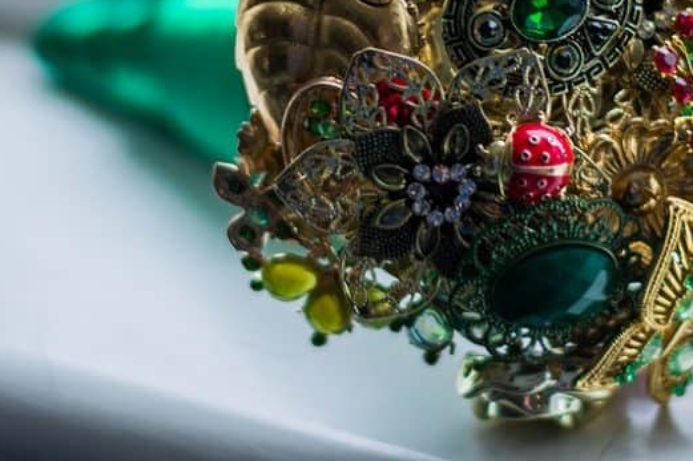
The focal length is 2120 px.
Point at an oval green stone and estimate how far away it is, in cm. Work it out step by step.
Pixel: (555, 286)
Edges: (490, 303), (617, 269)
Size in the image = √((617 - 490)² + (303 - 269)²) = 131 px
True size ≈ 3.3 cm
Depth = focal length · true size / size in the image = 2120 · 3.3 / 131 = 53.4 cm
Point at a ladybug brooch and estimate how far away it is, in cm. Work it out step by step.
Pixel: (538, 162)
Edges: (528, 205), (546, 124)
Size in the image = √((546 - 528)² + (205 - 124)²) = 83 px
True size ≈ 2.0 cm
Depth = focal length · true size / size in the image = 2120 · 2.0 / 83 = 51.1 cm
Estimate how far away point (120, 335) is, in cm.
60.5
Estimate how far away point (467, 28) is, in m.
0.53
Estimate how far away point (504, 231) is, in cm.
52.7
